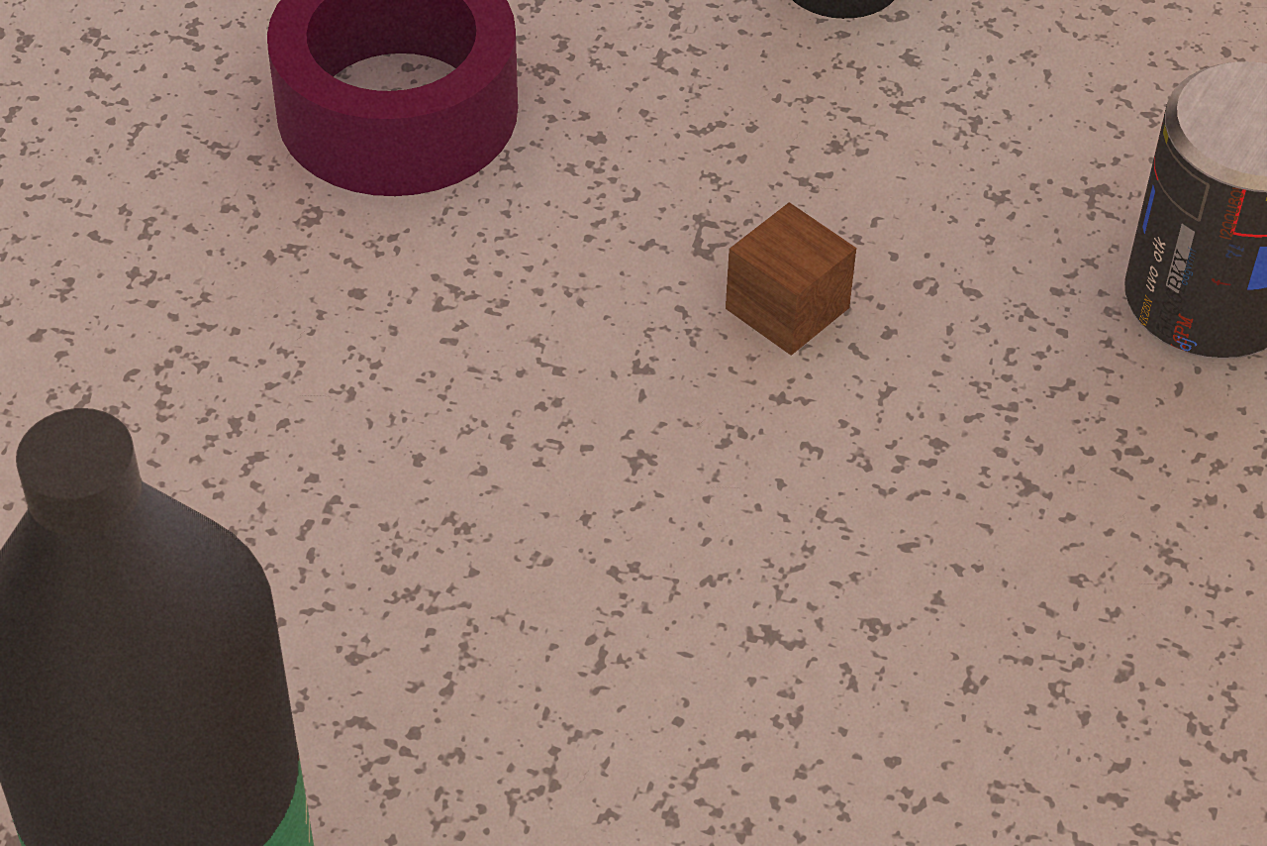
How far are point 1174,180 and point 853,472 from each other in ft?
0.575

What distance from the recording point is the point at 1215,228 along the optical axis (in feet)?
3.405

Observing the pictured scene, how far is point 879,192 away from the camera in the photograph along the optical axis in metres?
1.159

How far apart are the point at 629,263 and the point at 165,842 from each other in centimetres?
45.8

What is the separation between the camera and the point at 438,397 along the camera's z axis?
1.080 metres

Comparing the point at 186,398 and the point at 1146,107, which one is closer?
the point at 186,398

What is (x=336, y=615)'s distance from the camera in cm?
101.0

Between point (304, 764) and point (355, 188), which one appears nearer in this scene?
point (304, 764)

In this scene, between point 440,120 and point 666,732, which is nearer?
point 666,732

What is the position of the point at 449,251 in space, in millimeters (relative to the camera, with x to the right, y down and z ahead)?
(-81, -76, 1133)

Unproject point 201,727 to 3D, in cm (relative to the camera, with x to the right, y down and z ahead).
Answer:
(-11.8, 8.3, 70.2)

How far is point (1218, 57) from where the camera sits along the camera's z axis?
1.218 metres

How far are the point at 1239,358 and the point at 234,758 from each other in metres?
0.543

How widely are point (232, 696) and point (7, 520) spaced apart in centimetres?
36.0

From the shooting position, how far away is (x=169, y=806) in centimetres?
72.1

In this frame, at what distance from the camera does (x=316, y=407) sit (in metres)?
1.076

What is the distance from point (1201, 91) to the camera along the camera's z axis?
104.5cm

